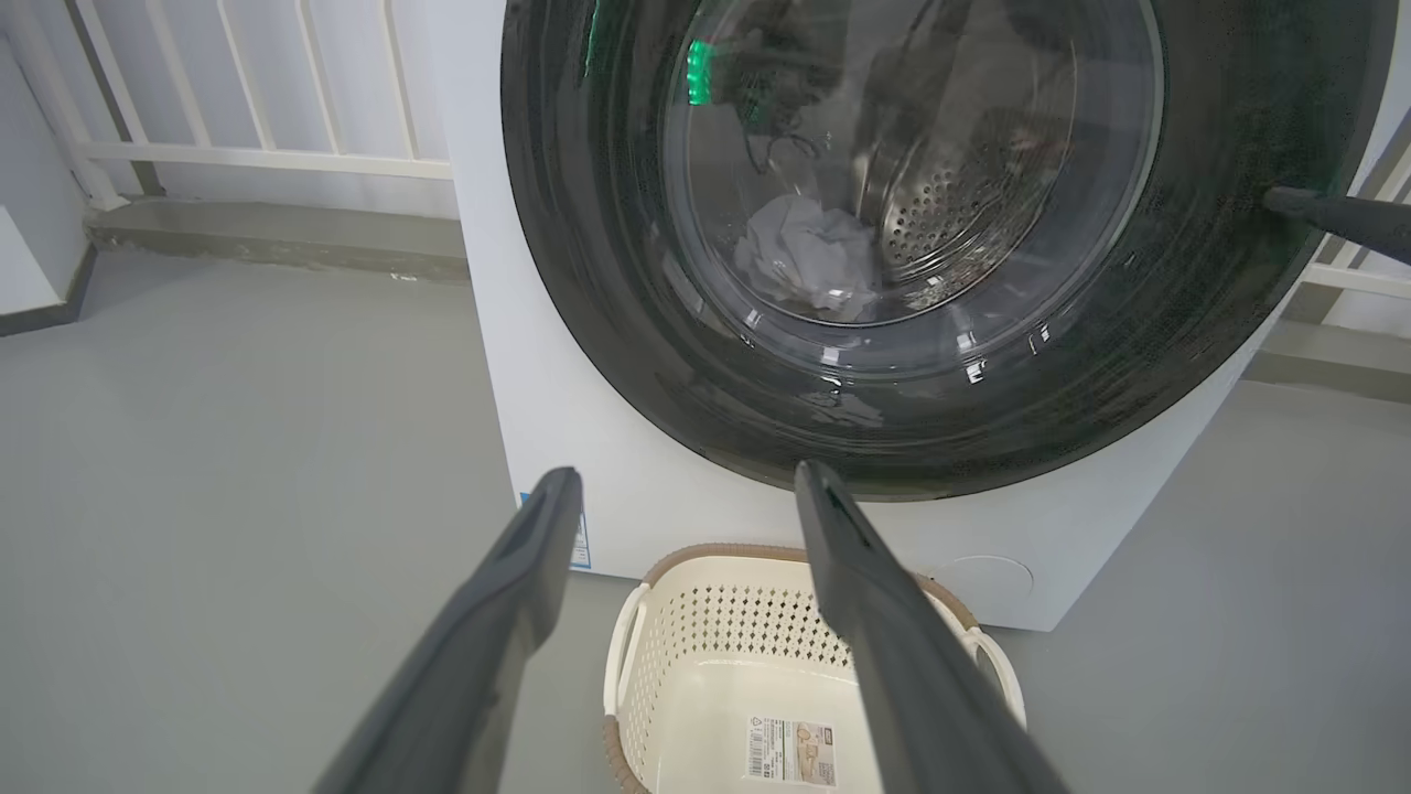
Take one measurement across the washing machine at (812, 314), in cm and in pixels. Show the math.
True size: about 51.6 cm
Edge pixels: (478, 314), (1273, 314)
Apparent size = 1273 - 478 = 795 px
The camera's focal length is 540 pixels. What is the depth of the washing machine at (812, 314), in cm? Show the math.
Depth = focal length * true size / apparent size = 540 * 51.6 / 795 = 35.0 cm
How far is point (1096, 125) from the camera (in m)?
0.31
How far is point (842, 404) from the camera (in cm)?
39.7
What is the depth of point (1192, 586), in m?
0.62
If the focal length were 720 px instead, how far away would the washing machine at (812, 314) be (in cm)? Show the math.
Depth = focal length * true size / apparent size = 720 * 51.6 / 795 = 46.7 cm
